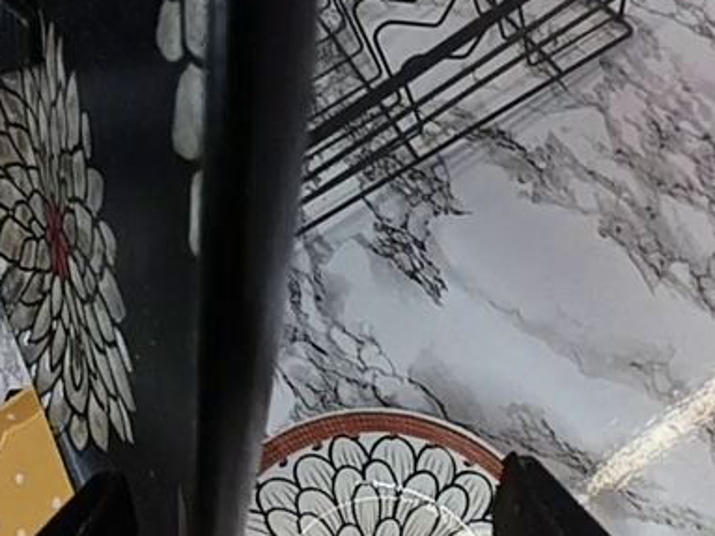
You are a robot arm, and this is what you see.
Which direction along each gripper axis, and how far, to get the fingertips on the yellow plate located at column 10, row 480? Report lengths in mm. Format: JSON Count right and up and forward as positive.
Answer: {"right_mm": -209, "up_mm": -281, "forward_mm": 194}
